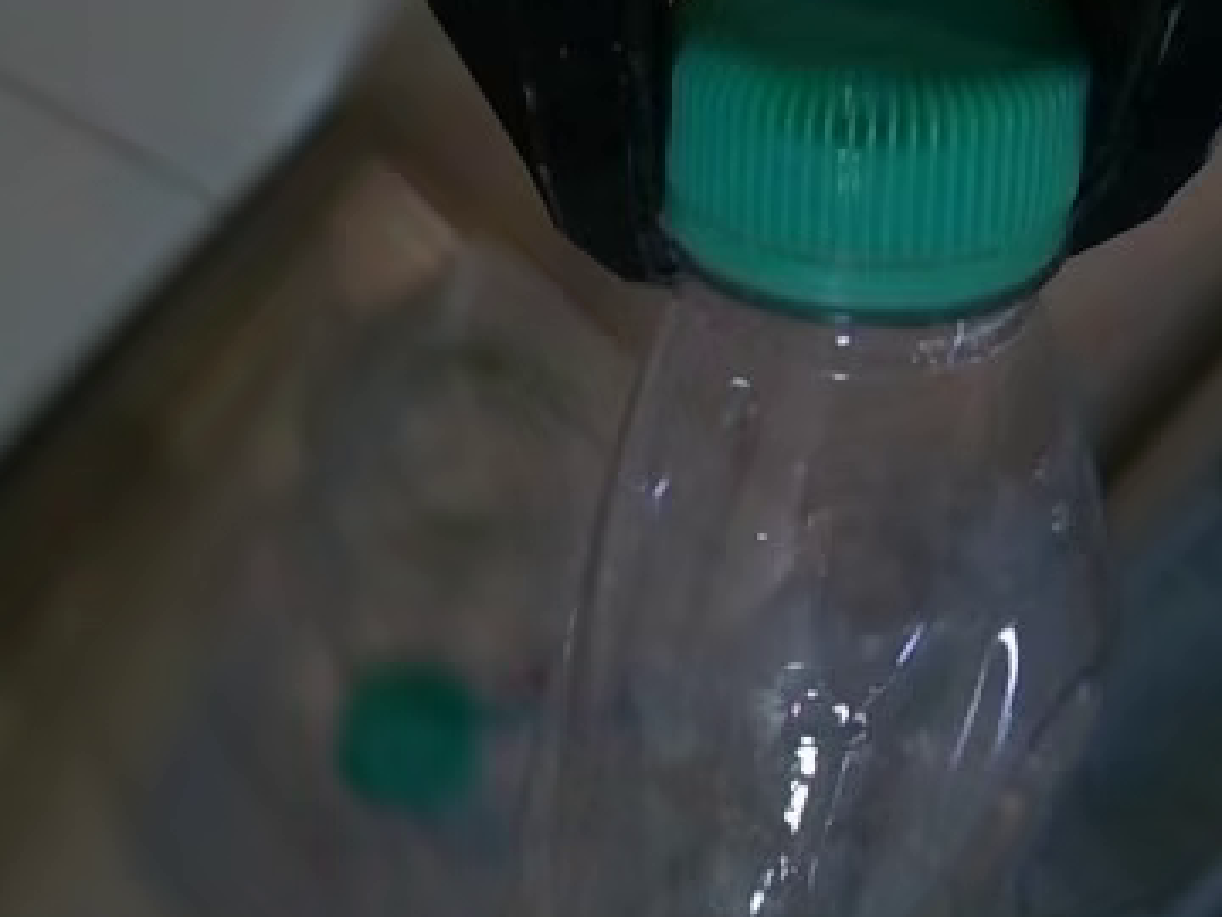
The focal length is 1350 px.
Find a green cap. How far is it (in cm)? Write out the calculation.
Location: (880, 110)
Endpoints: (673, 120), (1080, 145)
Size in the image = sqrt((1080 - 673)**2 + (145 - 120)**2) = 408 px
True size ~ 2.5 cm
Distance from the camera = focal length * true size / size in the image = 1350 * 2.5 / 408 = 8.3 cm
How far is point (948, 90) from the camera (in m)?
0.079
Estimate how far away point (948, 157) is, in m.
0.079
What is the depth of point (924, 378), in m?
0.094
